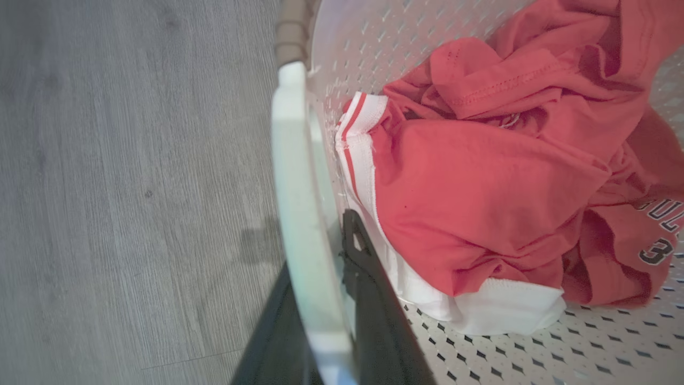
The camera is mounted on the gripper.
I'm wondering how far point (x=455, y=139) is from point (x=600, y=225). (Unit: inches) Roughly is fine. Tell me briefly. Answer: The segment joining point (x=600, y=225) and point (x=455, y=139) has a length of 5 inches.
Which one is closer to the lens, point (x=359, y=184) or point (x=101, y=169), in this image? Tell me briefly. Answer: Between point (x=359, y=184) and point (x=101, y=169), the lens is nearest to point (x=359, y=184).
How big is the depth gap between point (x=135, y=150) and point (x=600, y=225)? (Unit: inches) Roughly is fine. Tell me briefly. Answer: Point (x=135, y=150) is more remote from the camera than point (x=600, y=225) by 8 inches.
the depth at point (x=604, y=356)? (Unit: inches) Roughly is fine. Tell me briefly. Answer: Looking through the camera, point (x=604, y=356) is about 6 inches away.
What distance separates point (x=455, y=139) from the camera? (Unit: inches) Roughly is fine. Tell me briefly. Answer: The estimated depth of point (x=455, y=139) from the camera is 6 inches.
How far off is point (x=588, y=49) from whoever took this picture? (Unit: inches) Roughly is fine. Tell me briefly. Answer: From the lens, point (x=588, y=49) is about 6 inches away.
What is the direct line distance between point (x=359, y=184) and point (x=135, y=150)? (Unit: inches) Roughly is fine. Tell me briefly. Answer: As the crow flies, point (x=359, y=184) to point (x=135, y=150) is 14 inches.
Any idea how far point (x=101, y=169) is from point (x=604, y=356)? (Unit: inches) Roughly is fine. Tell me briefly. Answer: Point (x=101, y=169) and point (x=604, y=356) are 22 inches apart.
